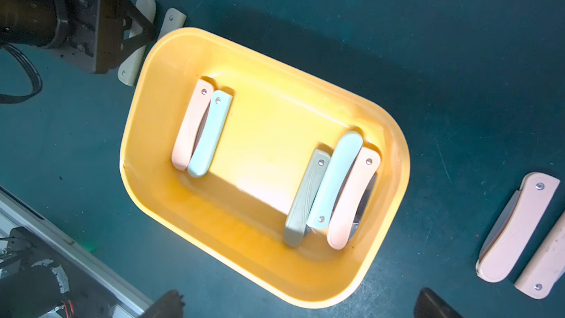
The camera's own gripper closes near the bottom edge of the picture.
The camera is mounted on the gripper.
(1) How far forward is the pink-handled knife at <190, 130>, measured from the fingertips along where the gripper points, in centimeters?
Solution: about 19.8 centimeters
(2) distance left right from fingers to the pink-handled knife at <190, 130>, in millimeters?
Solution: 114 millimeters to the left
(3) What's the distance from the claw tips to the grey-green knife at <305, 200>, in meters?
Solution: about 0.155 meters
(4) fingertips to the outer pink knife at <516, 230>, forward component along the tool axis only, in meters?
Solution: about 0.102 meters
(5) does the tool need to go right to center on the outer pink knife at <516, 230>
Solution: yes
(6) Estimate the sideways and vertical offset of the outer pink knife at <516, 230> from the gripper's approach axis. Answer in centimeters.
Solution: 19.7 centimeters to the right, 4.8 centimeters down
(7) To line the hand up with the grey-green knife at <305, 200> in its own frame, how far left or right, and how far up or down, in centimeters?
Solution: 1.6 centimeters to the right, 4.8 centimeters down
